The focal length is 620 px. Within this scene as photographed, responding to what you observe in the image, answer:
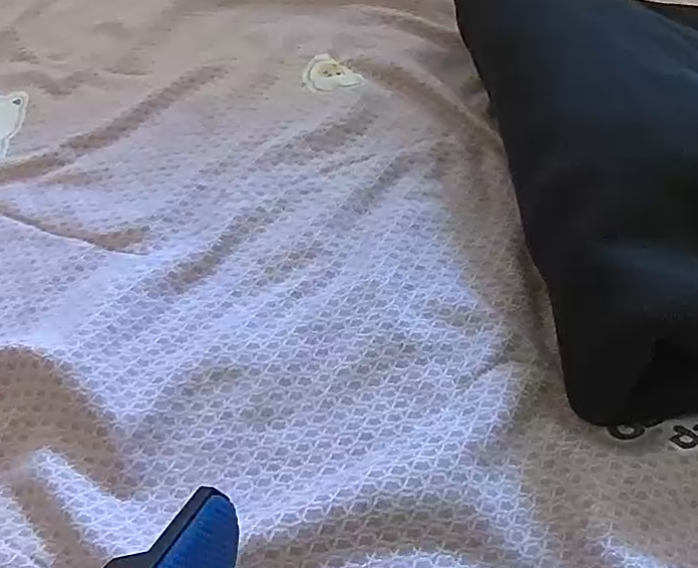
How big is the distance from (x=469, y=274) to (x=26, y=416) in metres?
0.155

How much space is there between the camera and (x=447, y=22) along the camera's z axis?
0.337m

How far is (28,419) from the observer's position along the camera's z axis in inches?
6.60

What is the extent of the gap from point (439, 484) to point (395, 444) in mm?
17

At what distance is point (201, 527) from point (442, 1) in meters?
0.343

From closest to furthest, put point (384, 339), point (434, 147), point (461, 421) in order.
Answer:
point (461, 421) < point (384, 339) < point (434, 147)

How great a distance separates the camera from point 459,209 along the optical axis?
0.782ft

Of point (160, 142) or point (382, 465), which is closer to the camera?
point (382, 465)

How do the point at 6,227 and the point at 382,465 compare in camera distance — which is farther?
the point at 6,227

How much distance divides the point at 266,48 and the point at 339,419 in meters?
0.221

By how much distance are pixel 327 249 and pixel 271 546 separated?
108mm

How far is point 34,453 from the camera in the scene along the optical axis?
0.533 feet

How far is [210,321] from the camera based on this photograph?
0.198 metres

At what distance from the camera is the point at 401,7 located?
0.347 m

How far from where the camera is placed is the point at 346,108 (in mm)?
279

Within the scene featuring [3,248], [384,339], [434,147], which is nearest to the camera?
[384,339]

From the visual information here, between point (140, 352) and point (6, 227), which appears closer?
point (140, 352)

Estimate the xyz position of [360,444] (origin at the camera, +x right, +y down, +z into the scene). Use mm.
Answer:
(2, 44, 168)

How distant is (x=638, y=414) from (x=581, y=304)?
38mm

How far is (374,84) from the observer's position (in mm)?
294

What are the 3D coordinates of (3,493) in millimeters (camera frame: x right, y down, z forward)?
(-106, 58, 156)

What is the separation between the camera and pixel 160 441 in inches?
6.57

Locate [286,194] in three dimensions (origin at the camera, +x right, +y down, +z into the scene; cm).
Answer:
(-2.5, -3.5, 24.1)
